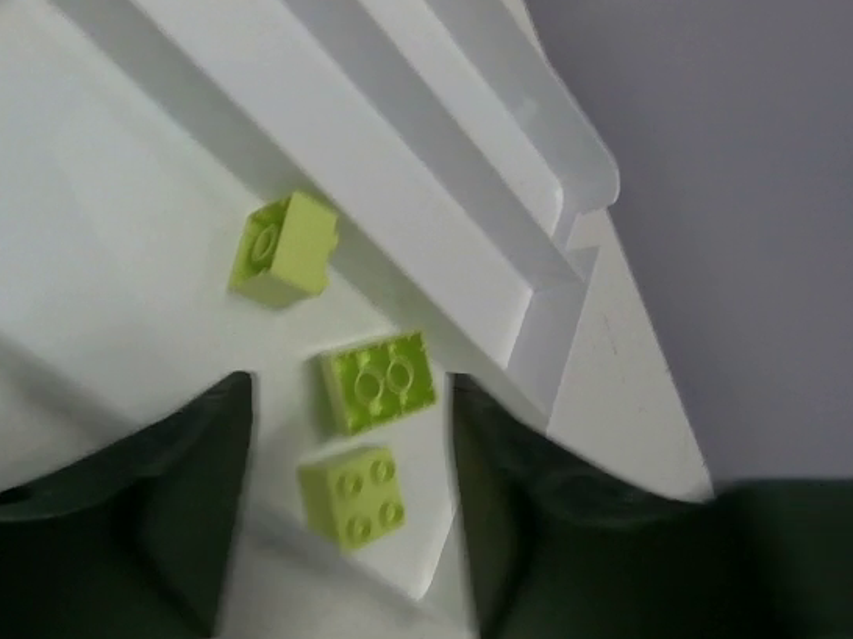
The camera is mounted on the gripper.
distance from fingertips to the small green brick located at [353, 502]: 3.3 inches
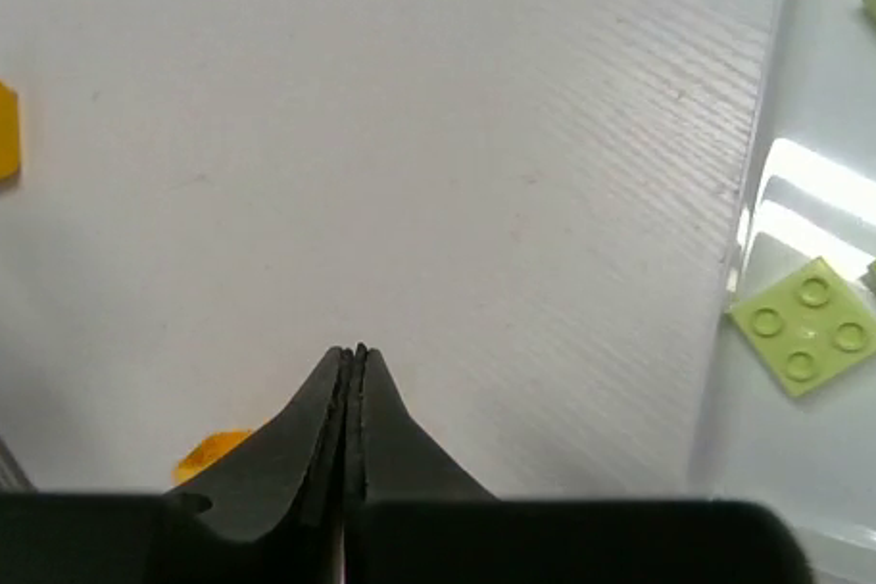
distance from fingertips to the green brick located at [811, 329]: 6.1 inches
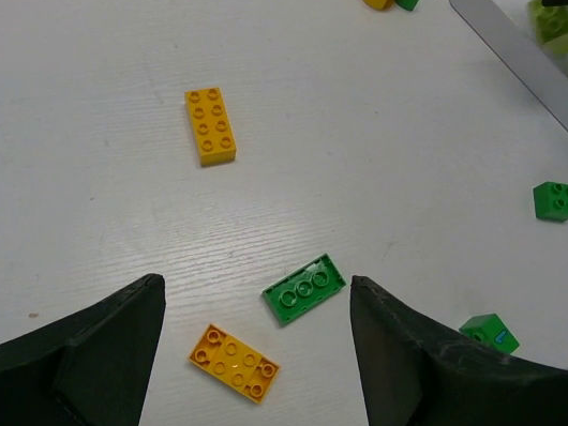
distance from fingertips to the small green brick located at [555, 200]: 14.8 inches
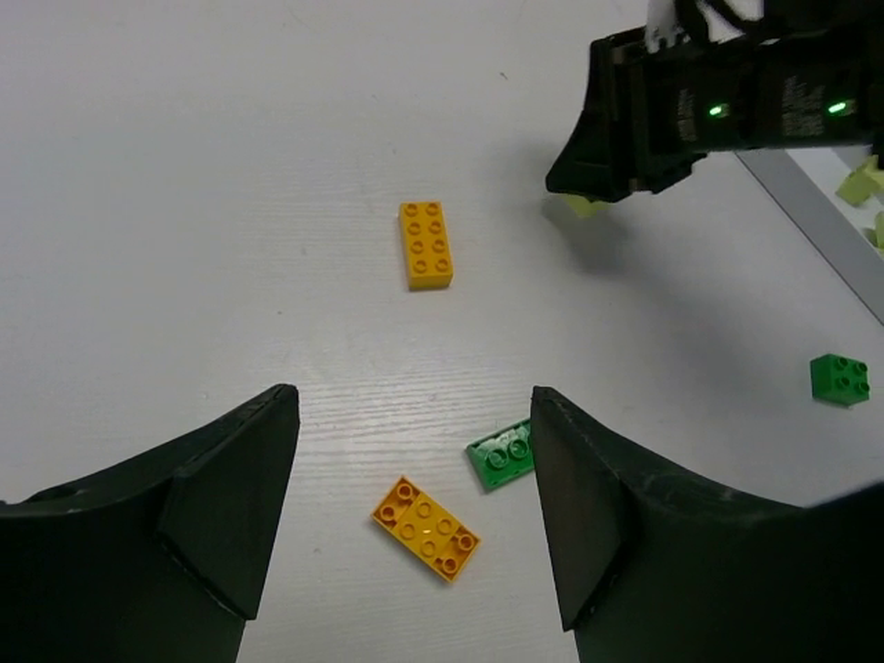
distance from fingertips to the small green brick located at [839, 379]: 16.1 inches
